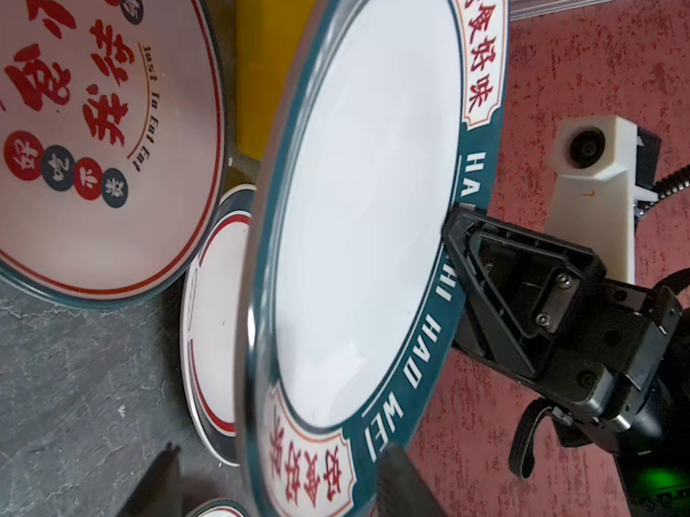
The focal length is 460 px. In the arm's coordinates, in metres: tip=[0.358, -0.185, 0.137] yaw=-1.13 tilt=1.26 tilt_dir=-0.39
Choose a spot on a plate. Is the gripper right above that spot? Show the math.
Plate: at (386, 134)
Going straight down, the gripper lands at: (264, 474)
Error right in the picture ≈ 0.036 m
Error up in the picture ≈ 0.081 m
Picture right, in the arm's axes = (cos(yaw), sin(yaw)) = (cos(-1.13), sin(-1.13)) = (0.427, -0.904)
Picture up, in the arm's axes = (-sin(yaw), cos(yaw)) = (0.904, 0.427)
Move = error right * picture right + error up * picture up = 0.036 * (0.427, -0.904) + 0.081 * (0.904, 0.427) = (0.089, 0.002) m
Goal = tip + move = (0.358, -0.185) + (0.089, 0.002) = (0.447, -0.183) m
Distance to move = sqrt(0.089^2 + 0.002^2) = 0.089 m
Lined up (within 0.02 m)? 0.089 >= 0.02, so no
